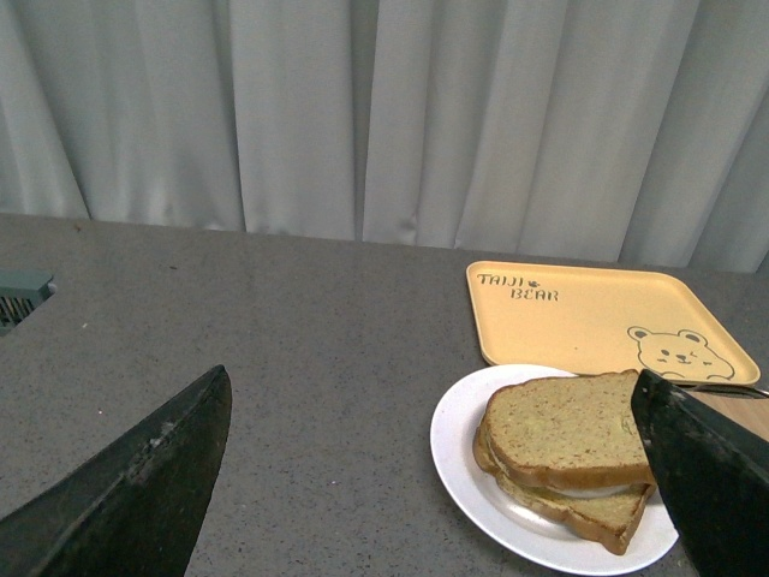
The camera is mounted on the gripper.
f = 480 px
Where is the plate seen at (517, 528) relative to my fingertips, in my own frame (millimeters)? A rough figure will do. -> 86 mm to the right, 250 mm down and 134 mm forward
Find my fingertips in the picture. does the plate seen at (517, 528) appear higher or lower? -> lower
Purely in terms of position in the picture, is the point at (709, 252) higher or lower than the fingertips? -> higher
